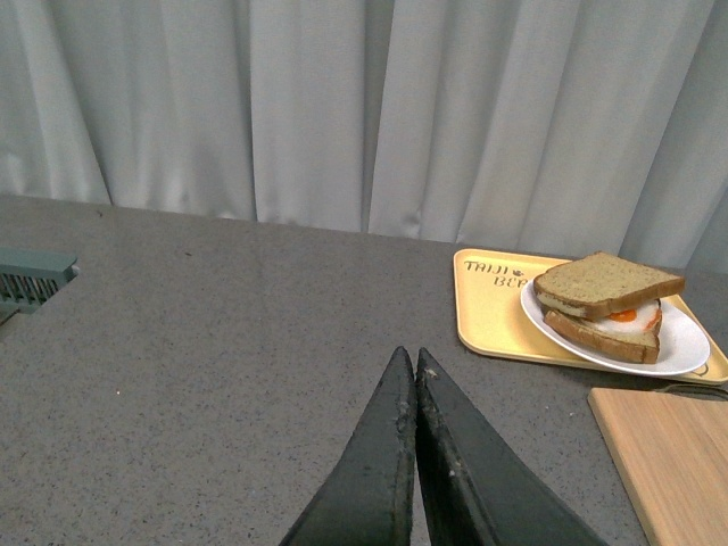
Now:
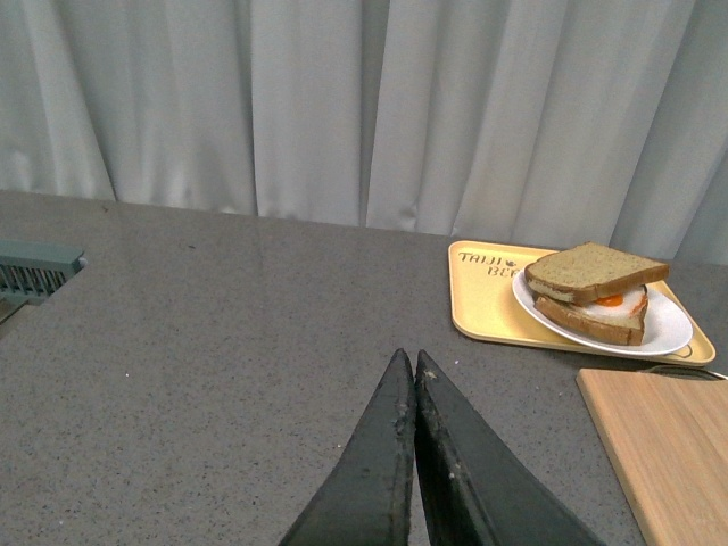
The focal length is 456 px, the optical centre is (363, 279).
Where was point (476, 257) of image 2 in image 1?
[482, 266]
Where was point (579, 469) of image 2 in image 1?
[593, 498]
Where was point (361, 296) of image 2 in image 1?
[363, 307]
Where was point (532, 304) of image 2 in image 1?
[542, 318]
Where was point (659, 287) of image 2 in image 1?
[673, 301]
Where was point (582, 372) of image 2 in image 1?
[594, 391]
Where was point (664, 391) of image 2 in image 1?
[681, 413]
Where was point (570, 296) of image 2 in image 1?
[582, 311]
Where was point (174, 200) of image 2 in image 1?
[171, 205]
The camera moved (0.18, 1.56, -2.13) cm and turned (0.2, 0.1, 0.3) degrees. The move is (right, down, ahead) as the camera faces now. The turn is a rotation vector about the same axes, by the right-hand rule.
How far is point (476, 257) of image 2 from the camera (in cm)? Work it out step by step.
Same point in image 1: (482, 266)
Lens distortion: small
Without the rotation = (482, 266) rotated by (-0.2, -0.1, -0.3) degrees = (481, 267)
Shift in y = 267 - 257 = 10 px
Pixels from centre = 267 - 279 = -12 px
Depth = (focal length × move down - pixels from centre × move ahead) / shift = (456 × 1.56 - (-12) × (-2.13)) / 10 = (711.36 - 25.56) / 10 = 685.8 / 10 = 68.6 cm
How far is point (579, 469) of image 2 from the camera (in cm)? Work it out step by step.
Same point in image 1: (593, 498)
Lens distortion: small
Without the rotation = (593, 498) rotated by (-0.2, -0.1, -0.3) degrees = (594, 499)
Shift in y = 499 - 469 = 30 px
Pixels from centre = 499 - 279 = 220 px
Depth = (focal length × move down - pixels from centre × move ahead) / shift = (456 × 1.56 - 220 × (-2.13)) / 30 = (711.36 - (-468.6)) / 30 = 1179.96 / 30 = 39.3 cm
